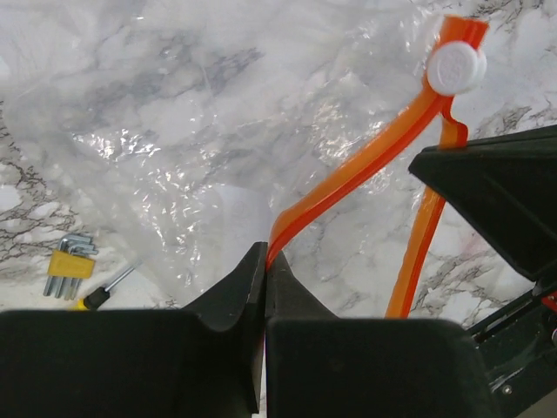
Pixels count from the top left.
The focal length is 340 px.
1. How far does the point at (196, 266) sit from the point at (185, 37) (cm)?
Roughly 21 centimetres in a straight line.
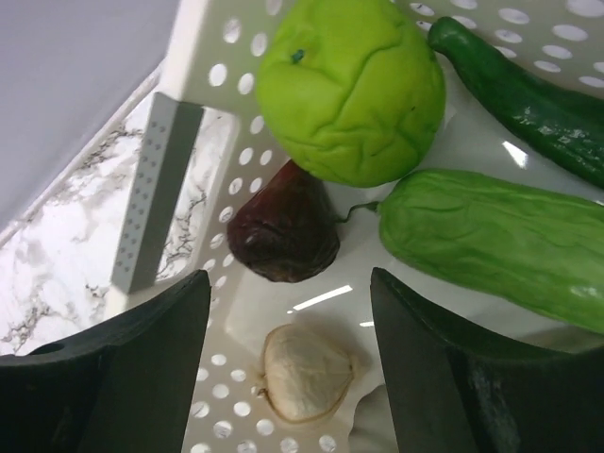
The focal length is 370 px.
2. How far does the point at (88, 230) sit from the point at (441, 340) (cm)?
Roughly 28 centimetres in a straight line.
